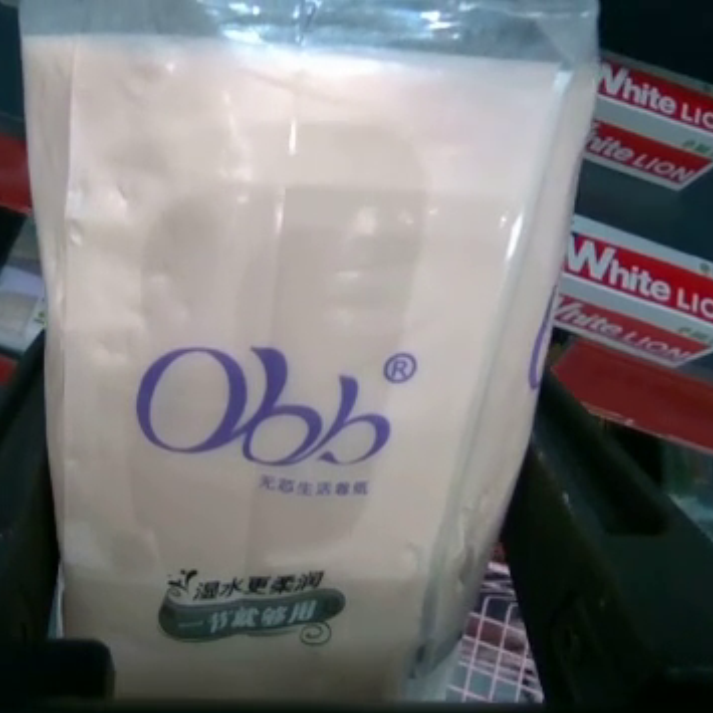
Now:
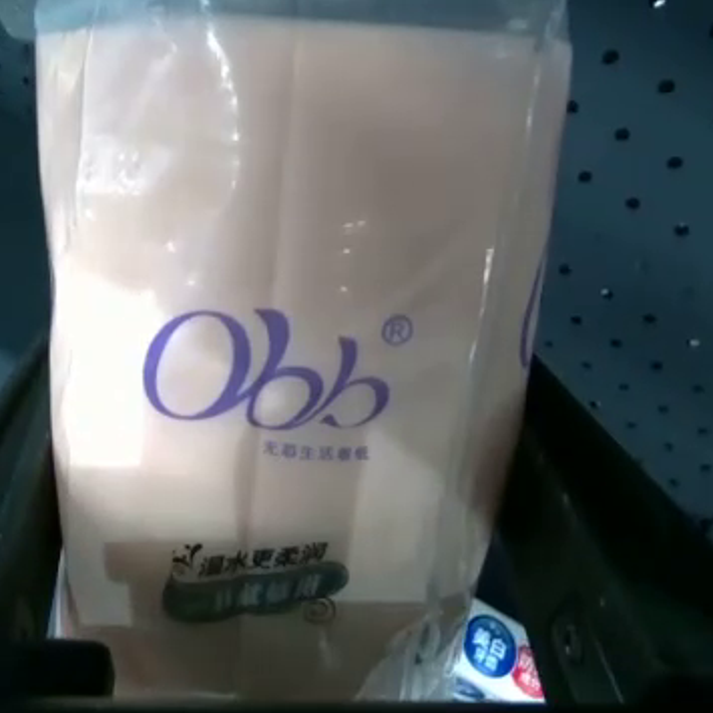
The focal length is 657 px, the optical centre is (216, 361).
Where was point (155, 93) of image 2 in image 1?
moved
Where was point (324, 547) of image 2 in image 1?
moved
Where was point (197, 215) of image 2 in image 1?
moved
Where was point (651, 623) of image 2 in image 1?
on the gripper
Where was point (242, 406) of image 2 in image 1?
moved
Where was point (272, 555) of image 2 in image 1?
moved
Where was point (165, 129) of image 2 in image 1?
moved
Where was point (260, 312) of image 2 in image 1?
moved
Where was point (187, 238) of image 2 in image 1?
moved
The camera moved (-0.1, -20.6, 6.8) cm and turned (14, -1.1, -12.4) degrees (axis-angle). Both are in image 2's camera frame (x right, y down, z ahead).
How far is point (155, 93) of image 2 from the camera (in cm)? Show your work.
In image 1: it moved, so can't triangulate
Depth ≈ 6.7 cm
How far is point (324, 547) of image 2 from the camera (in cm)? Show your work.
In image 1: it moved, so can't triangulate
Depth ≈ 8.2 cm
